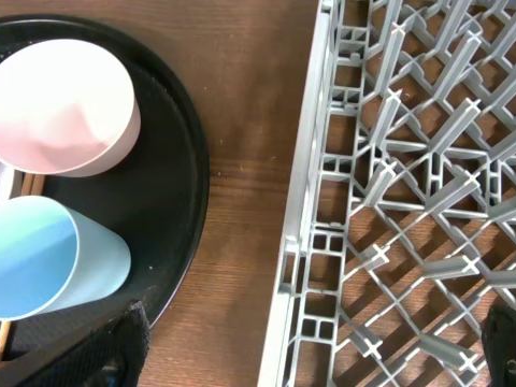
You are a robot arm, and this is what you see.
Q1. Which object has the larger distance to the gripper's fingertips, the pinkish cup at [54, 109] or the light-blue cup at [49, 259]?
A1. The pinkish cup.

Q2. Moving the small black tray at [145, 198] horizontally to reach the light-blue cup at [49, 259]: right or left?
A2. Left.

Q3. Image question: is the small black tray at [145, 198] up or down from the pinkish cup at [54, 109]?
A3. Down.

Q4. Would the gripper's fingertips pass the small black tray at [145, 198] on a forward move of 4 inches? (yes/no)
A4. No.

